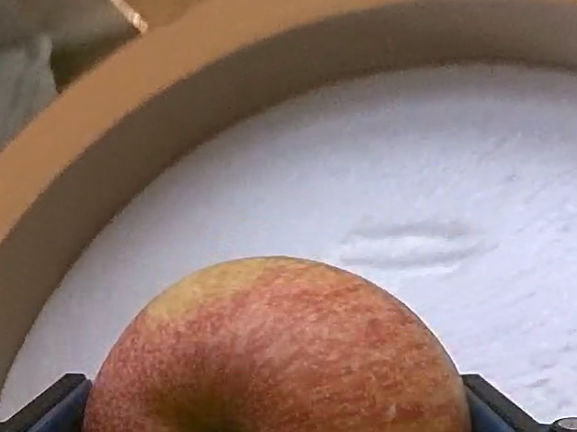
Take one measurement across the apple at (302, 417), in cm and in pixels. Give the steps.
Physical size ≈ 6.9 cm
Endpoints: (83, 417), (468, 417)
Apparent size = 468 - 83 = 385 px
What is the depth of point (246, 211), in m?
0.28
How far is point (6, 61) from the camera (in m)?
0.42
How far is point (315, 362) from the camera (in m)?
0.11
